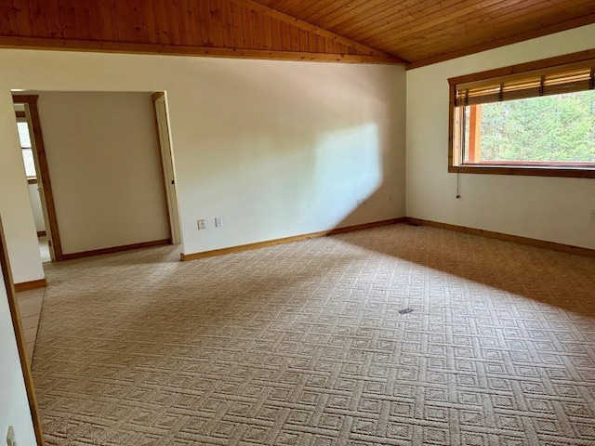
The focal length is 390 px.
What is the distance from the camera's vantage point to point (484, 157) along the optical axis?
5.16 meters

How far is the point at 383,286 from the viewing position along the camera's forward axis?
3547 millimetres

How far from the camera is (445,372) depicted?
7.19ft

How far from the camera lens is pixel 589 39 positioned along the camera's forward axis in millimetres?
3773

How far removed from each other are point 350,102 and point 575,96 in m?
2.60

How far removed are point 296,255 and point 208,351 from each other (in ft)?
7.34

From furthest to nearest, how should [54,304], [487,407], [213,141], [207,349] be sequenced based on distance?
[213,141] → [54,304] → [207,349] → [487,407]

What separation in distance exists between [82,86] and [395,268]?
366 centimetres

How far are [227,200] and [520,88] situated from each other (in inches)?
143

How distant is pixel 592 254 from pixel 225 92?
4.34 metres

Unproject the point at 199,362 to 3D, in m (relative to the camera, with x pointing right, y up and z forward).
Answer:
(-0.60, -0.85, 2.40)

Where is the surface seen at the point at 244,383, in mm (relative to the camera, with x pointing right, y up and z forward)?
(-296, -887, 2182)

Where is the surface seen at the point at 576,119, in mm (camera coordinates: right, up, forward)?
(2911, 1080, 4109)

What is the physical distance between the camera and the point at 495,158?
5.02m

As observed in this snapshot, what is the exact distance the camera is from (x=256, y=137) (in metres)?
4.92

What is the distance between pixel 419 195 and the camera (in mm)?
5988

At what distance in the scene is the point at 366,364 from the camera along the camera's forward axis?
7.57 feet

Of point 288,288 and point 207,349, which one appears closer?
point 207,349

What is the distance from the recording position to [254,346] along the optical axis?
2586 millimetres

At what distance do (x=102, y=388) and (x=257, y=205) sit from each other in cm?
313

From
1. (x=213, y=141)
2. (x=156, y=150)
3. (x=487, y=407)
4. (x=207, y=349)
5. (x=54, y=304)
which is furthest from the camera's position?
(x=156, y=150)

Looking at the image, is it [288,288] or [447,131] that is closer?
[288,288]

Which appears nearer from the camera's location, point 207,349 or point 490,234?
point 207,349
